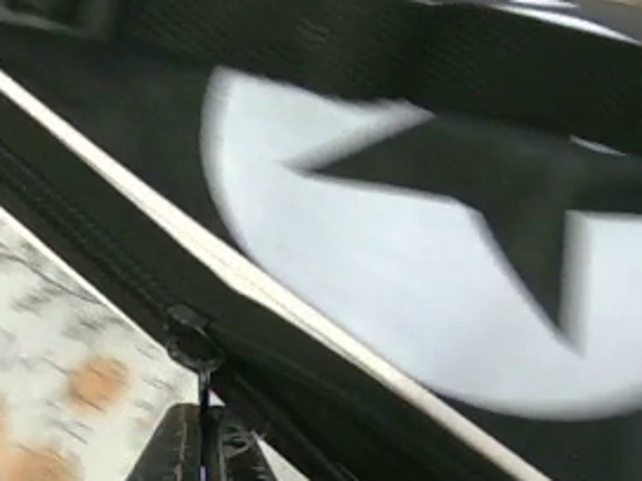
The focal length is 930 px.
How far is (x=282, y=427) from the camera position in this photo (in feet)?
0.422

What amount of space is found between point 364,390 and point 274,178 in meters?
0.035

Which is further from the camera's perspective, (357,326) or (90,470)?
(90,470)

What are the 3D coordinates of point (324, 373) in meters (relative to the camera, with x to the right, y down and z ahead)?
(0.000, 0.018, 0.127)

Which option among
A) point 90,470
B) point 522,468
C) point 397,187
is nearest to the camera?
point 522,468

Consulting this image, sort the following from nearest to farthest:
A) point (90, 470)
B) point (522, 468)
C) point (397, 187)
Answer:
point (522, 468) → point (397, 187) → point (90, 470)

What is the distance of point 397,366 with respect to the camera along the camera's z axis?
0.125 m

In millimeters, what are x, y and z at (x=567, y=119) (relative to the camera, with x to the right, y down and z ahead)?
(38, -18, 150)

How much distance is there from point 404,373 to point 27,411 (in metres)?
0.210

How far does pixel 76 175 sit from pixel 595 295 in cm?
7.8

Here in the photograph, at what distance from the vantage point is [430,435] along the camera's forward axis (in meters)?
0.122

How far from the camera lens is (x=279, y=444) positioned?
130 millimetres

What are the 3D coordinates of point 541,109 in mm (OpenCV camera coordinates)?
(34, -20, 150)

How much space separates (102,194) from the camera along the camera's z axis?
0.139m

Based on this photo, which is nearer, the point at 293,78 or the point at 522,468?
the point at 522,468

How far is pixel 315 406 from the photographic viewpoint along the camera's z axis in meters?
0.129

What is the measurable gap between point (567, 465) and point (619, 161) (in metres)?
0.051

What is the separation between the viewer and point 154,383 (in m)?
0.292

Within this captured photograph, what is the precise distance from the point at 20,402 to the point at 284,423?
0.656 feet

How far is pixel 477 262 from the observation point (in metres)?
0.135

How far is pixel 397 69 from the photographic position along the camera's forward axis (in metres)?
0.150

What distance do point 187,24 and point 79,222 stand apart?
0.120 ft
